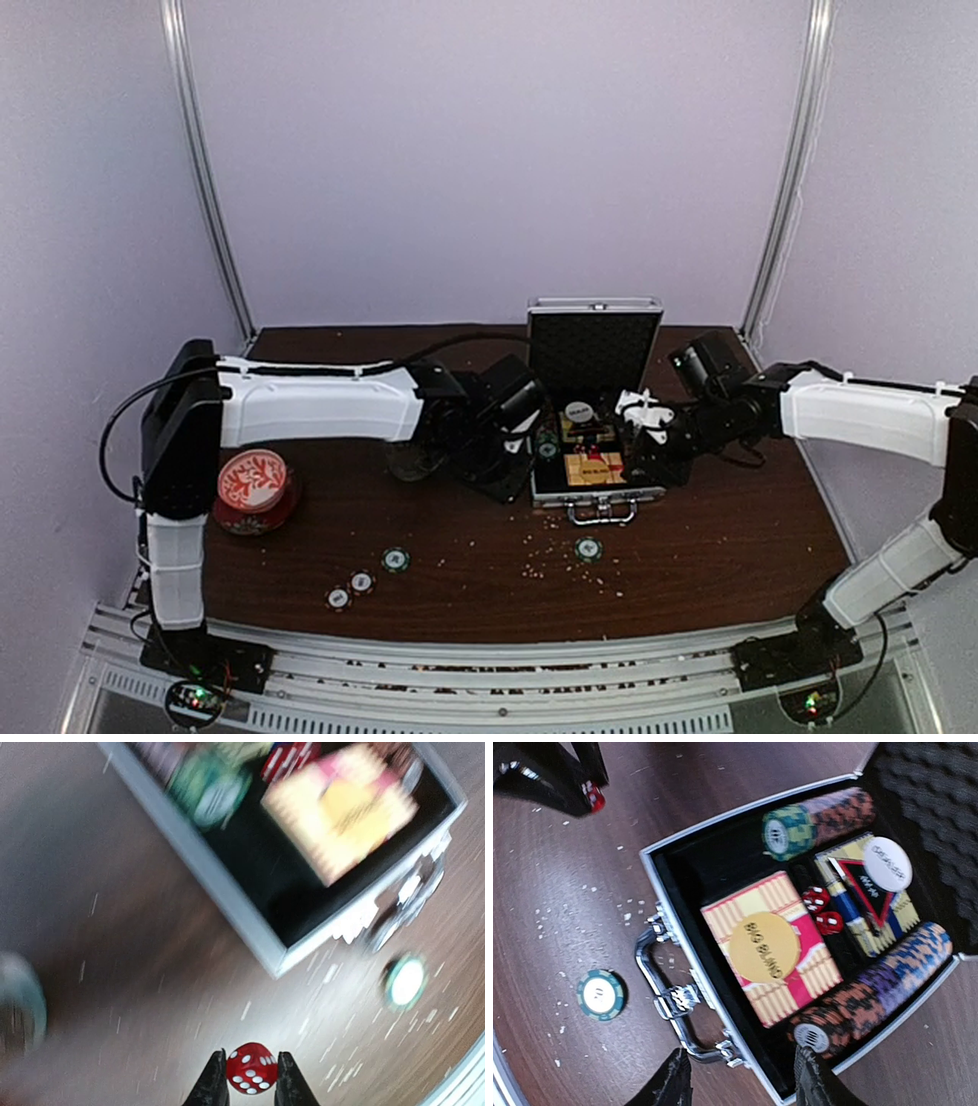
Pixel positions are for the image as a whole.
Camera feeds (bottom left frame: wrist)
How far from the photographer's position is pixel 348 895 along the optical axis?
5.25 inches

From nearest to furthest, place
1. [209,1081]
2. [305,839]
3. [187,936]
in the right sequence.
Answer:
[209,1081]
[305,839]
[187,936]

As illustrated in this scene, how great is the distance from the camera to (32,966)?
0.487 feet

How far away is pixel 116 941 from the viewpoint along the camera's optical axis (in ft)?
0.508

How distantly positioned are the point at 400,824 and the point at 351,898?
0.245ft

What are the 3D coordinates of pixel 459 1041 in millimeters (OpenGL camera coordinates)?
(212, -110, -180)

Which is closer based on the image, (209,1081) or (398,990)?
(209,1081)

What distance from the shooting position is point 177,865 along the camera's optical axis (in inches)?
6.21

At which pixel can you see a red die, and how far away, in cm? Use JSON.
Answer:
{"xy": [250, 1069], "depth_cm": 8.4}

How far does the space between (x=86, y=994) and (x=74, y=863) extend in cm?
9.5

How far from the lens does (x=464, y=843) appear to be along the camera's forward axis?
0.178 meters

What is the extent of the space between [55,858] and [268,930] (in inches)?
6.55

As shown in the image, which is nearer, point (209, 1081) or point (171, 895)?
point (209, 1081)

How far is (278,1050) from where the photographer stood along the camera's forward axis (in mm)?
165

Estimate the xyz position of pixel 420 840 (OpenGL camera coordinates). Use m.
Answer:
(0.114, 0.060, -0.137)

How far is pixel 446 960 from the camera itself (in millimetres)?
176

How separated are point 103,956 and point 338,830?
0.559ft

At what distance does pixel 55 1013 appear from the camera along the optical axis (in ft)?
0.494
